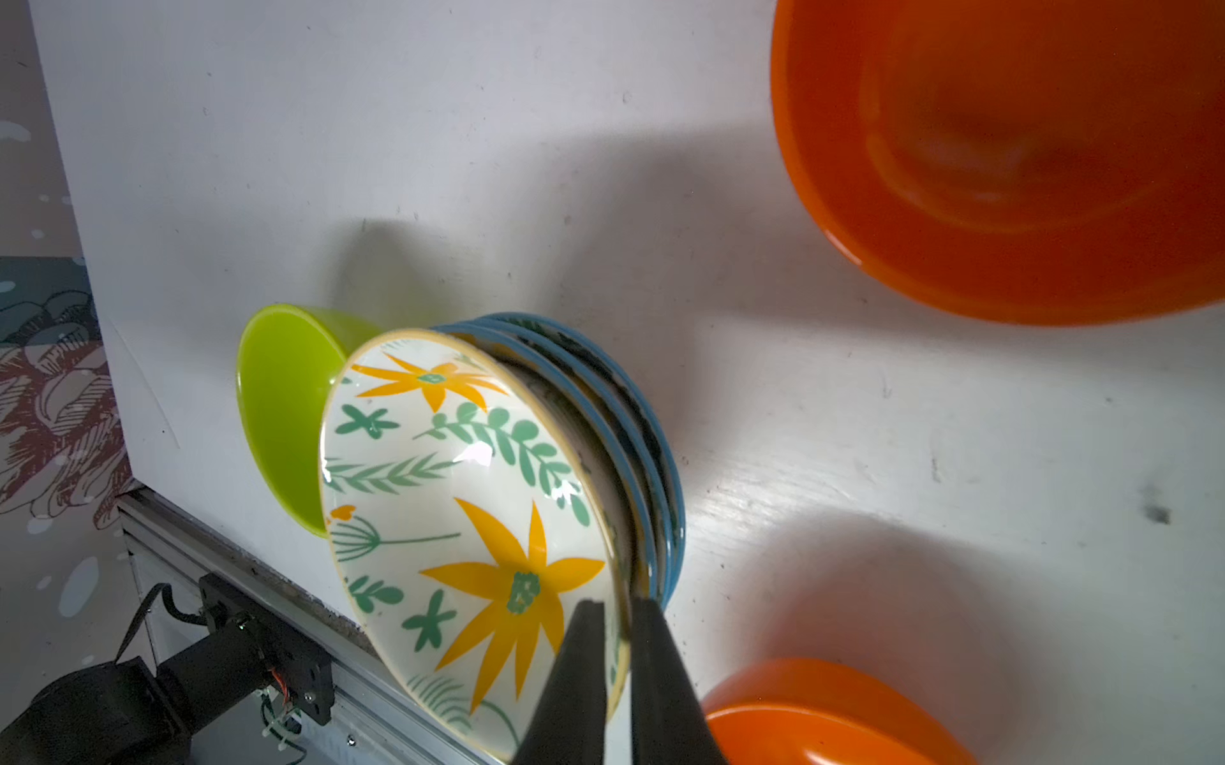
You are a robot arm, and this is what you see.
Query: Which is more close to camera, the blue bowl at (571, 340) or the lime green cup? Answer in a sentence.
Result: Of the blue bowl at (571, 340) and the lime green cup, the camera is closer to the blue bowl.
